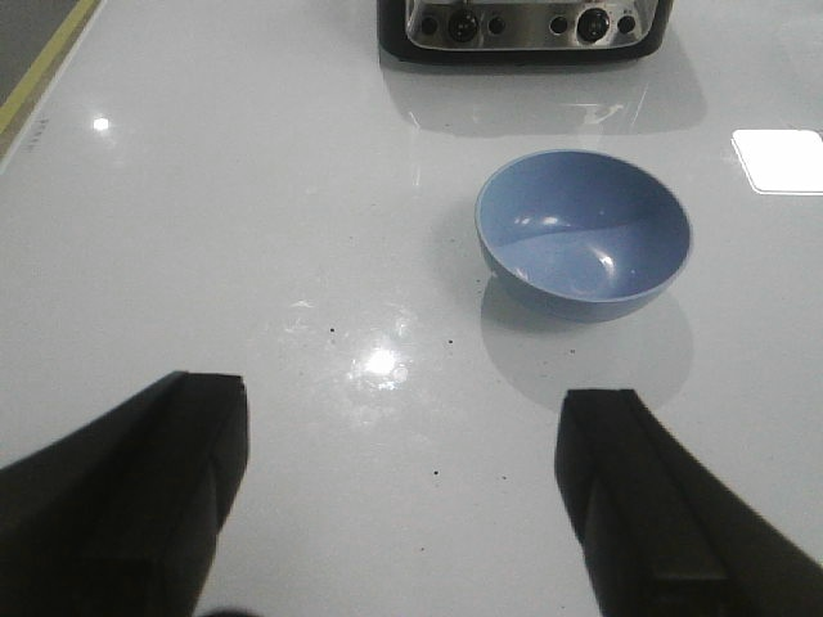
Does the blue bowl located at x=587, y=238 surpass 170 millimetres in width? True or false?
False
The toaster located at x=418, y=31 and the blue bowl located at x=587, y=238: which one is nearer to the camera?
blue bowl
